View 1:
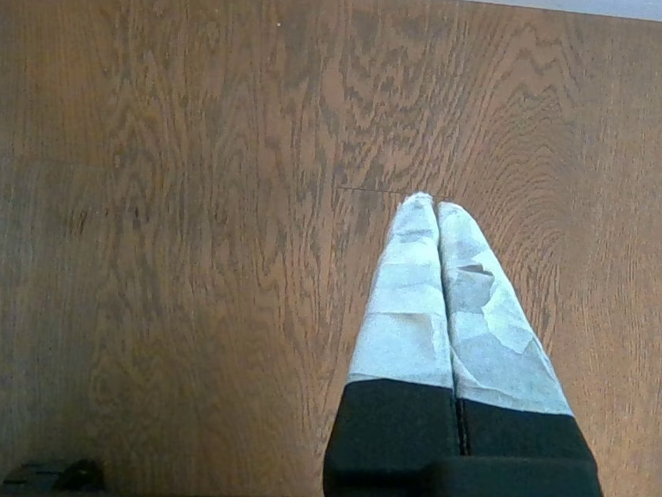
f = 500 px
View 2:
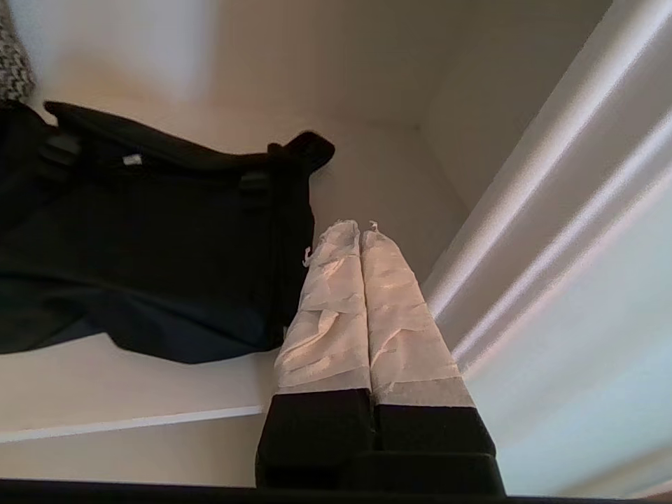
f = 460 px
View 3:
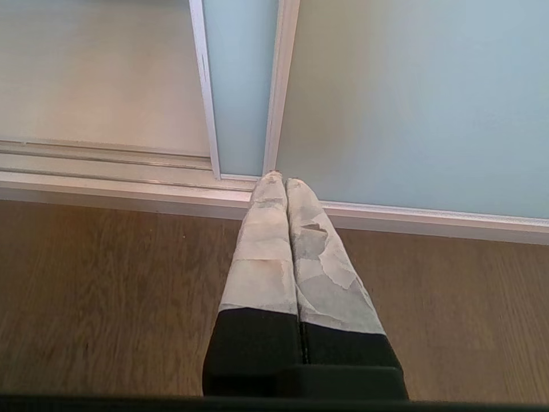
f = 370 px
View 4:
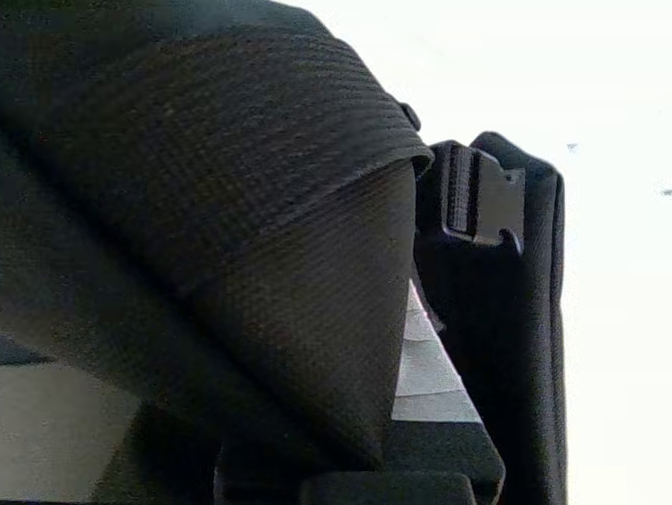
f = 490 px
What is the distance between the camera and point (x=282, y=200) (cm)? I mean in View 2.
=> 47.5 cm
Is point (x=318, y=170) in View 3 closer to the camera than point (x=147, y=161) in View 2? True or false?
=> false
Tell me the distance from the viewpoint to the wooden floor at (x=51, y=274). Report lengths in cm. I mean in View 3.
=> 67.4 cm
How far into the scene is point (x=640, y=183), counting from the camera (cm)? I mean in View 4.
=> 66.3 cm
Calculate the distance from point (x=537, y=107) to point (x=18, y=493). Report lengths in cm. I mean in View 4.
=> 62.7 cm
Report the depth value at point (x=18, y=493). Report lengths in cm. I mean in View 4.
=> 16.4 cm
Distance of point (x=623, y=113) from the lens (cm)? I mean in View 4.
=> 65.3 cm
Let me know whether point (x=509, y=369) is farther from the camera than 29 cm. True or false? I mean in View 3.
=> true
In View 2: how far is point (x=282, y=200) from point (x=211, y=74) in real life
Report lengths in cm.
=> 30.5 cm
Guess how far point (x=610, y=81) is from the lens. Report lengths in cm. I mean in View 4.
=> 59.1 cm
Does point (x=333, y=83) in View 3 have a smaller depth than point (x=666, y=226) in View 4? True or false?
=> true
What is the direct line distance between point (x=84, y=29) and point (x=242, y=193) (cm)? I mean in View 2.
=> 34.2 cm
